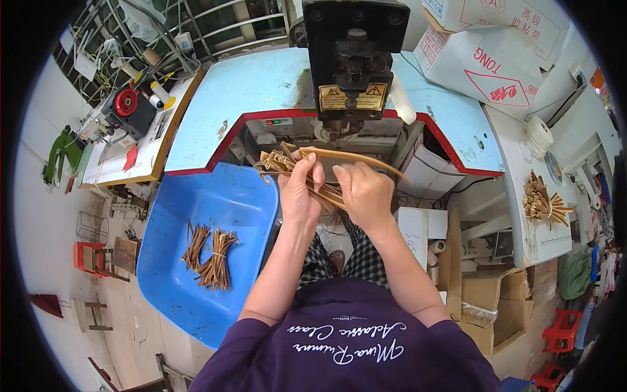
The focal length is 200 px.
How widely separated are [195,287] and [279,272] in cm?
58.4

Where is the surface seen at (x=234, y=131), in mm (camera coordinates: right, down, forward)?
(-236, -188, 484)

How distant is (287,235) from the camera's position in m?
0.30

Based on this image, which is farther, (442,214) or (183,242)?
(442,214)

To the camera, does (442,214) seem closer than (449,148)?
No

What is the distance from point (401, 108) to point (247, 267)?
26.51 inches

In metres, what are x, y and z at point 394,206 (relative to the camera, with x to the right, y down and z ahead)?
(0.397, 0.028, 1.040)

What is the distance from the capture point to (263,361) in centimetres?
17.4

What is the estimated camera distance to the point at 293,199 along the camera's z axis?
11.04 inches

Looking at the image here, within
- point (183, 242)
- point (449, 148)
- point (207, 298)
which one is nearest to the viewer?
point (449, 148)

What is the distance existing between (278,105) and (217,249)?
1.710 feet

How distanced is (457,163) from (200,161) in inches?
25.95

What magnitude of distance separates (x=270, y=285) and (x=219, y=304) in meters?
0.48

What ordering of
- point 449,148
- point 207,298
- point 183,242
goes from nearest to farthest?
point 449,148, point 207,298, point 183,242

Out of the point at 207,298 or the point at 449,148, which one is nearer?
the point at 449,148

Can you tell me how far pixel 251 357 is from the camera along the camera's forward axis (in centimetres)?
17.9

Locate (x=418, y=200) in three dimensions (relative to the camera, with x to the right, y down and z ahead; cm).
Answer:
(55.2, -0.1, 105.7)

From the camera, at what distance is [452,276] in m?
0.69

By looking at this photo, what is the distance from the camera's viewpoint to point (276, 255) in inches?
12.25

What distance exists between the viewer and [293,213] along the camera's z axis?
0.936 ft

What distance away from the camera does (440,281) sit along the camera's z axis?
2.567 ft

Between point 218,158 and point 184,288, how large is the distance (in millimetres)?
553

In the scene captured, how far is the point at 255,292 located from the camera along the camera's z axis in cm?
32.0
